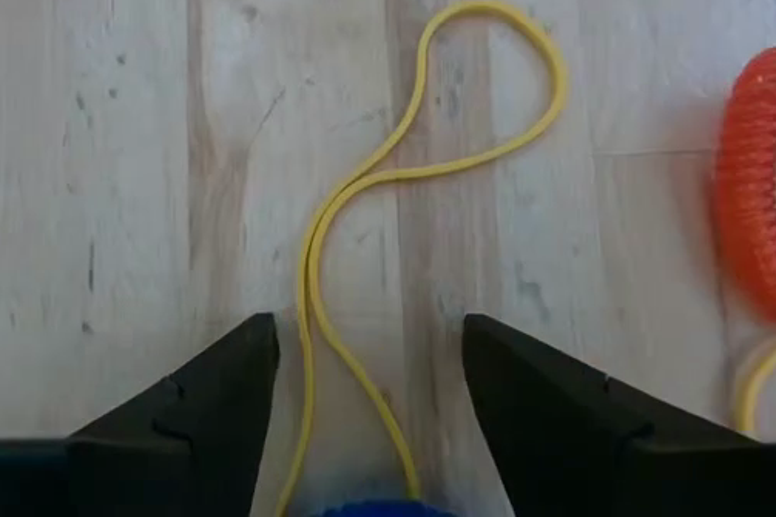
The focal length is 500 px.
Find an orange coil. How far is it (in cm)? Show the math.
Location: (770, 94)
Edges: (762, 53), (762, 309)
Span in the image = 309 − 53 = 256 px
Actual span ≈ 5.7 cm
Distance from the camera = focal length × actual span ÷ span in the image = 500 × 5.7 ÷ 256 = 11.1 cm
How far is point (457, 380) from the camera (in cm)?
11.3
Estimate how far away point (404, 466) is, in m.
0.109
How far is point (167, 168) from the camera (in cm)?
11.6
